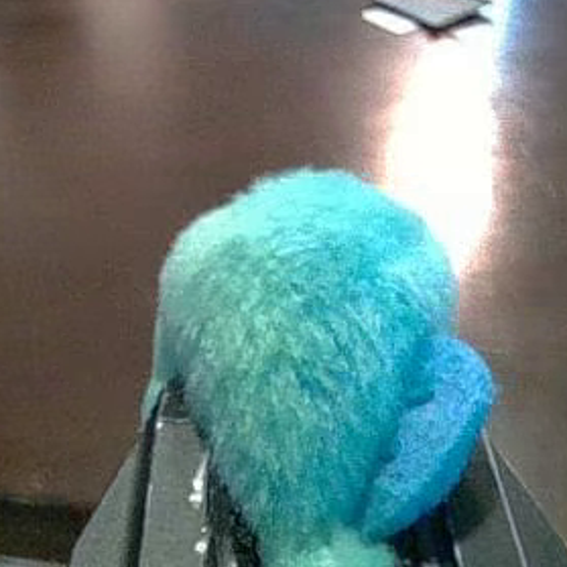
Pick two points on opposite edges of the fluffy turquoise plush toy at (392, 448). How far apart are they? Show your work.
Real size ≈ 2.4 cm
Opposite edges: (237, 506), (485, 414)
Size in the image = √((485 − 237)² + (506 − 414)²) = 265 px
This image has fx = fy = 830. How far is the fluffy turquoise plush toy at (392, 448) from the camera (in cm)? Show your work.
Distance = focal length × real size / size in the image = 830 × 2.4 / 265 = 7.5 cm
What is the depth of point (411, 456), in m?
0.073
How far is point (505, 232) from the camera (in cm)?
39.3
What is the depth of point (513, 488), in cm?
7.8
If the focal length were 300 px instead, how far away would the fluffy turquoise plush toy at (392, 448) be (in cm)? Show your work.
Distance = focal length × real size / size in the image = 300 × 2.4 / 265 = 2.7 cm
